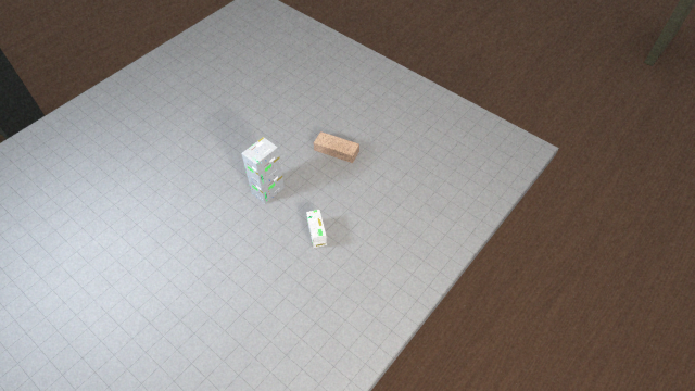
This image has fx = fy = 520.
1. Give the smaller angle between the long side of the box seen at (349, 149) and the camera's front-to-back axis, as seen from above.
about 67 degrees
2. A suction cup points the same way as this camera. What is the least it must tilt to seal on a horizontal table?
about 36 degrees
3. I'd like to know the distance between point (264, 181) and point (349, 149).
about 21.1 centimeters
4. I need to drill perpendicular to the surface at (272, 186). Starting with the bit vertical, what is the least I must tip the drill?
about 90 degrees
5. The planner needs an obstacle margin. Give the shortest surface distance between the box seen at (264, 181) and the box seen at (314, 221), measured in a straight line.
about 9.8 centimeters
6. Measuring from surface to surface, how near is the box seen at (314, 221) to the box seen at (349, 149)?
about 16.3 centimeters
